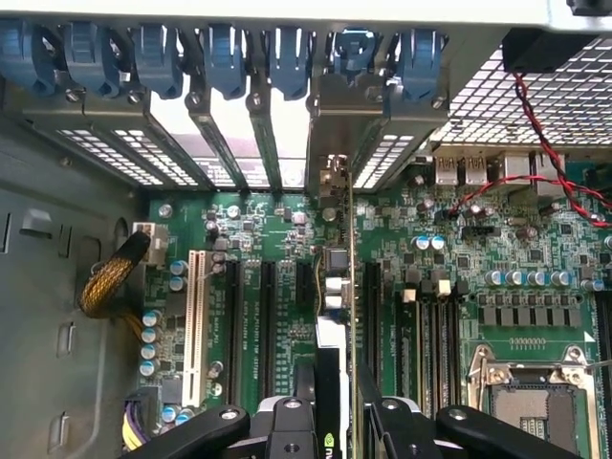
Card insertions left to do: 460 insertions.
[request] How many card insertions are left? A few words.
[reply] 460 insertions
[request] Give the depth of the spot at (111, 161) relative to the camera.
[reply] Close to 17.3 cm.
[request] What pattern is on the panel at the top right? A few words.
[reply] A grid of small holes
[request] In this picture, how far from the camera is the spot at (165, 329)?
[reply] Looks like 22.1 cm.
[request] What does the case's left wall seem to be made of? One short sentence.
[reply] It seems to be made of metal.
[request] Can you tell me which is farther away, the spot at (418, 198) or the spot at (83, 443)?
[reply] That would be the spot at (418, 198).
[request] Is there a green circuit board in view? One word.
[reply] Yes
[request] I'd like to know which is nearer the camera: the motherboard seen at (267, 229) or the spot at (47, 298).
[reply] The spot at (47, 298), I think.
